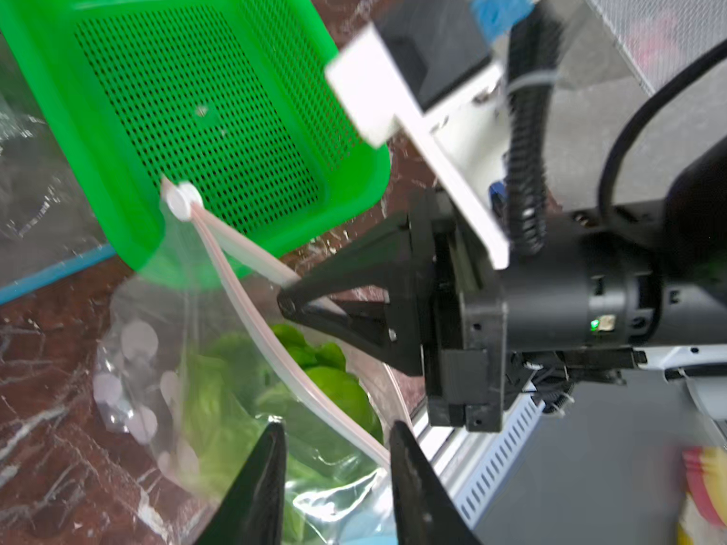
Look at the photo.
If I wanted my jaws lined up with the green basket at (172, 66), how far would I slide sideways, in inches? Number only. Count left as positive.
+8
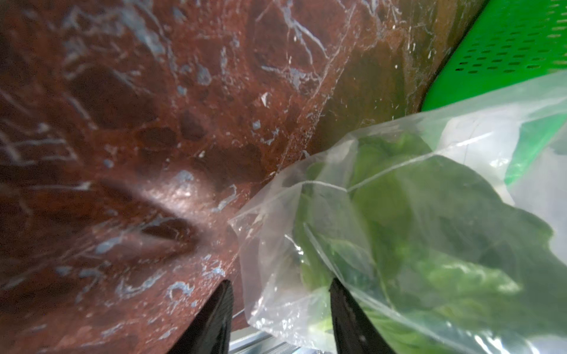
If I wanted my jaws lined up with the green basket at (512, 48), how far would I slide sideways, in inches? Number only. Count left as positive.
-8
